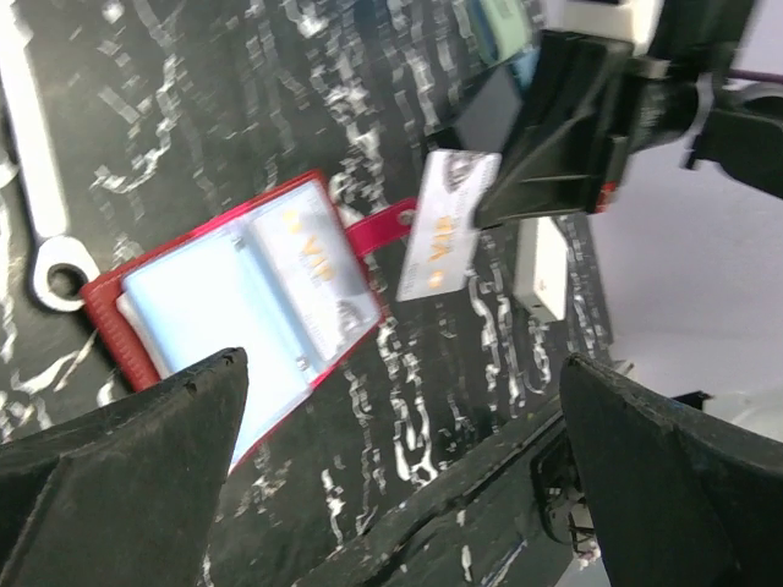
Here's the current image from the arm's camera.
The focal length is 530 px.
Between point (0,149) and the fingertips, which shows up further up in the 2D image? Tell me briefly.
Point (0,149) is further up in the 2D image.
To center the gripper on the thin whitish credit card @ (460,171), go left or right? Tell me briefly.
Right, no doubt.
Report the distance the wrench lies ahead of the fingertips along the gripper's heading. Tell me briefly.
Something like 56 mm.
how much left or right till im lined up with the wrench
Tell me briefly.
128 mm to the left, approximately.
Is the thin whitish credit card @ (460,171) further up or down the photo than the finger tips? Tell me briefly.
The thin whitish credit card @ (460,171) is further up in the photo.
